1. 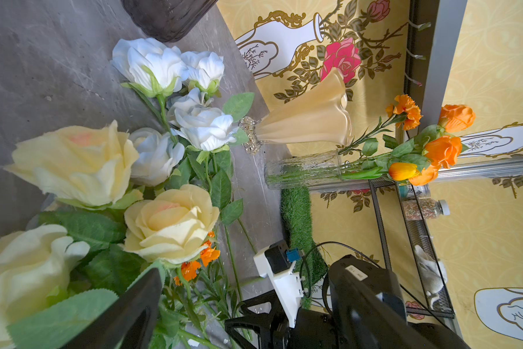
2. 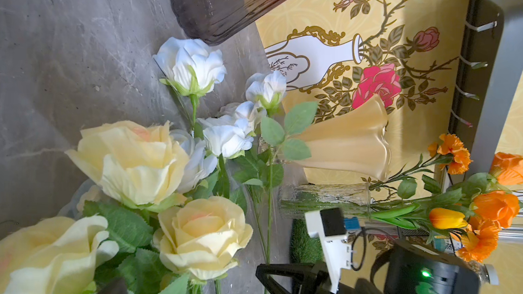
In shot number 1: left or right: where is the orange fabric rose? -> right
